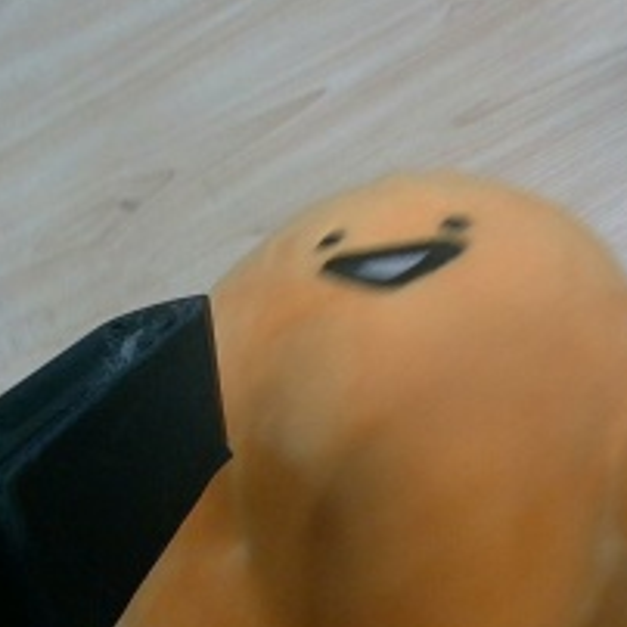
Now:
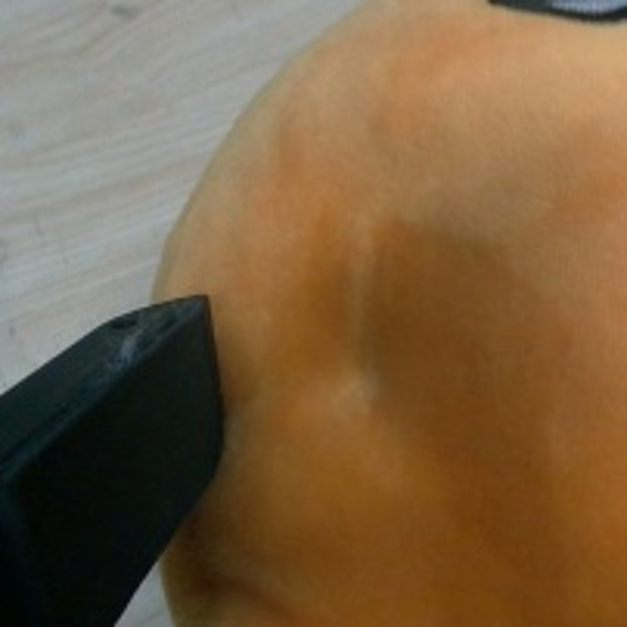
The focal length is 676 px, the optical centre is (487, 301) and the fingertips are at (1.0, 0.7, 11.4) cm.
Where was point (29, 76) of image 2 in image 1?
[59, 268]
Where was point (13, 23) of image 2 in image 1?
[48, 225]
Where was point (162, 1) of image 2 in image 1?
[157, 192]
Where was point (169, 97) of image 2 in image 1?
[163, 275]
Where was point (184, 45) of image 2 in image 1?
[174, 228]
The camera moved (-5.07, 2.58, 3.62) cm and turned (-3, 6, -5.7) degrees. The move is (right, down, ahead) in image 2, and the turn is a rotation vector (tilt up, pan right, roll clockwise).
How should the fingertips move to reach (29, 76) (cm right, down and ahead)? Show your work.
In image 1: (59, 268)
Lens distortion: small
With the camera's turn undone = (59, 268) rotated by (3, -6, 5.7) degrees = (-43, 179)
Shift in y = 179 - 76 = 103 px
Pixels from centre = 179 - 301 = -122 px
Depth = (focal length * move down - pixels from centre * move ahead) / shift = (676 * 2.58 - (-122) * 3.62) / 103 = (1744.08 - (-441.64)) / 103 = 2185.72 / 103 = 21.2 cm
Right of the camera ~ -14.5 cm
Down from the camera ~ -7.2 cm
Offset = (right, down, depth) - fingertips = (-14.5, -7.2, 21.2) - (1.0, 0.7, 11.4) = (-15.5, -7.9, 9.8) cm
Would closing now pinch that exact spot? no
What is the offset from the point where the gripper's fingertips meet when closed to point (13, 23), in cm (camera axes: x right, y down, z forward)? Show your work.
In image 1: (48, 225)
Lens distortion: small
With the camera's turn undone = (48, 225) rotated by (3, -6, 5.7) degrees = (-52, 131)
Shift in y = 131 - 23 = 108 px
Pixels from centre = 131 - 301 = -170 px
Depth = (focal length * move down - pixels from centre * move ahead) / shift = (676 * 2.58 - (-170) * 3.62) / 108 = (1744.08 - (-615.4)) / 108 = 2359.48 / 108 = 21.8 cm
Right of the camera ~ -15.4 cm
Down from the camera ~ -9.1 cm
Offset = (right, down, depth) - fingertips = (-15.4, -9.1, 21.8) - (1.0, 0.7, 11.4) = (-16.4, -9.8, 10.4) cm
Would closing now pinch that exact spot? no
